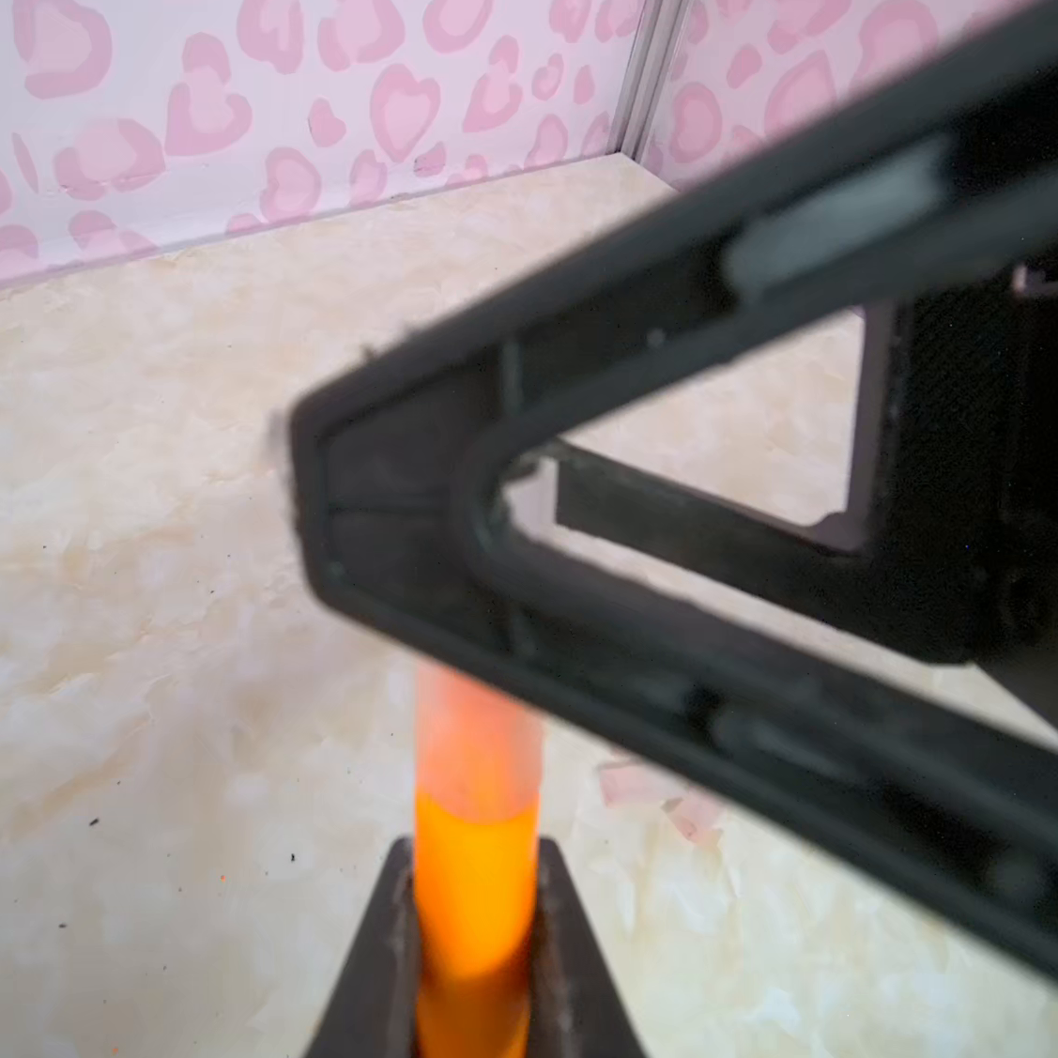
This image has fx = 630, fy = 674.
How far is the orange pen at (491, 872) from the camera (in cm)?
7.3
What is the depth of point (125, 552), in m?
0.33
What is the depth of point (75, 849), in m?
0.25
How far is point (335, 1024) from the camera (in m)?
0.06
